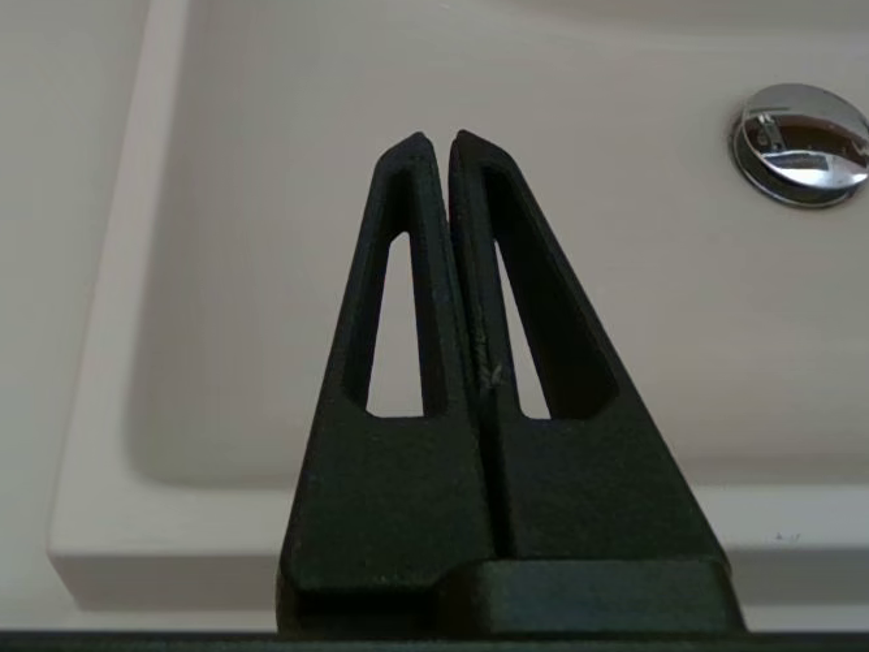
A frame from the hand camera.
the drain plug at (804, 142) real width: 69 millimeters
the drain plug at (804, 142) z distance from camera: 424 millimeters
